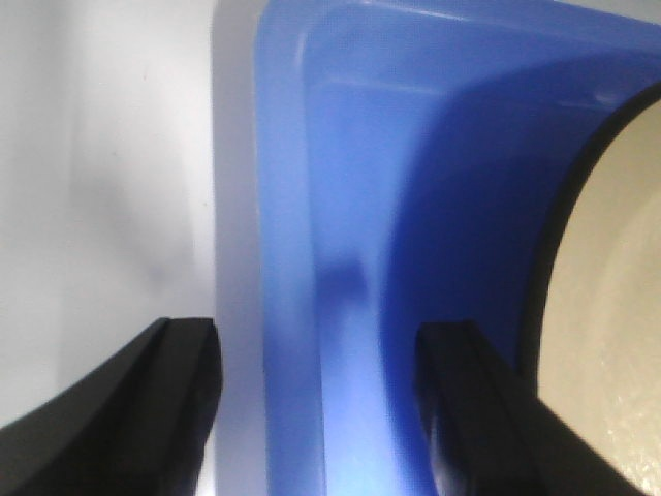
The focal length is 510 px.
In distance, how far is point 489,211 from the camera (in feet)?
0.633

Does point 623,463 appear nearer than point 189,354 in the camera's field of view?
No

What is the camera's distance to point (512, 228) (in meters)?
0.195

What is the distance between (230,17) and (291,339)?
0.123 metres

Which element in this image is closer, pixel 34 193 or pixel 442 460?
pixel 442 460

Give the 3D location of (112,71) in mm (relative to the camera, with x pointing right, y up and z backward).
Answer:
(-69, 52, -172)

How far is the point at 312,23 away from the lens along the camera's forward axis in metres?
0.157

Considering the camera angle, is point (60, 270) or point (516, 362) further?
point (60, 270)

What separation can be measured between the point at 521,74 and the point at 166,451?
0.183 meters

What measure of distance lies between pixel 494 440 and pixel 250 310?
11.0 centimetres

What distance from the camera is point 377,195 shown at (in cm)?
18.2

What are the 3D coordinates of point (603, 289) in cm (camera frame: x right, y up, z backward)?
(8.5, -1.8, -15.3)

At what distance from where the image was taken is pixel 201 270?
16.9cm

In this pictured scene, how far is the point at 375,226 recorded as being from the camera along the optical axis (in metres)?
0.179

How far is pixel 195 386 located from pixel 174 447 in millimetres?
16

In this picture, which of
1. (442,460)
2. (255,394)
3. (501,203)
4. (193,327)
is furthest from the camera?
(501,203)

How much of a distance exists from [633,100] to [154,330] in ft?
0.516

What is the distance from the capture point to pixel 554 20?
17.9cm

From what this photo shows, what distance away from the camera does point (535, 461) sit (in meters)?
0.067

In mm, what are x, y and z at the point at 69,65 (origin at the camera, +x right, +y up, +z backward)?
(-81, 53, -167)

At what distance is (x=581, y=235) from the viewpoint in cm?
13.9

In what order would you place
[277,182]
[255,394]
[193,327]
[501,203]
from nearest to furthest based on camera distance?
[193,327] < [277,182] < [255,394] < [501,203]

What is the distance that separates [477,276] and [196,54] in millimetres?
129
